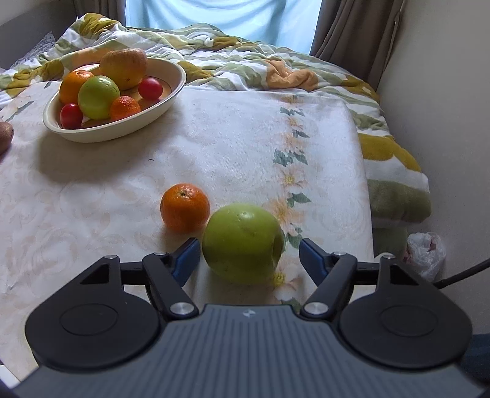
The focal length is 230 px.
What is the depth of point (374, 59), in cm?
101.4
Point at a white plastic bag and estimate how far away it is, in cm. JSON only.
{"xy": [424, 251], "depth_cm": 48.3}
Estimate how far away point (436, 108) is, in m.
0.571
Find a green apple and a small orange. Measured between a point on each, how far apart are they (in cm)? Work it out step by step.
Green apple: pixel (243, 243), depth ~ 11.2 cm
Small orange: pixel (184, 207), depth ~ 15.0 cm
Offset in the image plane ~ 4.3 cm
Depth offset = 15.0 - 11.2 = 3.8 cm
Straight-line distance = sqrt(offset in the image plane**2 + depth offset**2) = sqrt(4.3**2 + 3.8**2) = 5.7 cm
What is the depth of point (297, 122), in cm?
28.2
